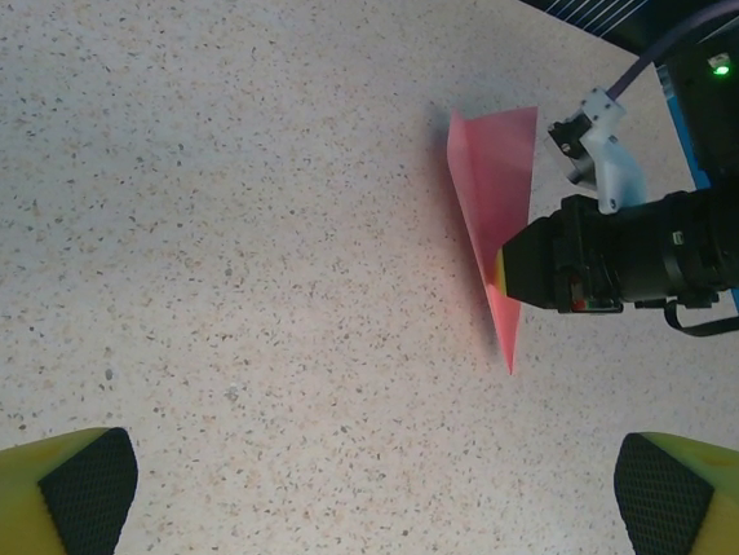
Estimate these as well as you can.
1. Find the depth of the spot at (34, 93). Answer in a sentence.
The camera is separated from the spot at (34, 93) by 27.2 cm.
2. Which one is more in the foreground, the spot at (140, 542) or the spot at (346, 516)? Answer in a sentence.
Of the spot at (140, 542) and the spot at (346, 516), the lower depth value goes to the spot at (140, 542).
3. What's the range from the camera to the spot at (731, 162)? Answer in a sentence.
The photo places the spot at (731, 162) at a depth of 23.1 cm.
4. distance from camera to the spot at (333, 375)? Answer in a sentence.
The z-distance from the camera to the spot at (333, 375) is 31.7 cm.
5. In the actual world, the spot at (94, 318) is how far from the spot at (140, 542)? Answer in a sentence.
A straight line from the spot at (94, 318) to the spot at (140, 542) would be 11.1 cm long.
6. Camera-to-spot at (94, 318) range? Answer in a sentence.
Measured from the camera, the spot at (94, 318) is 25.6 cm away.
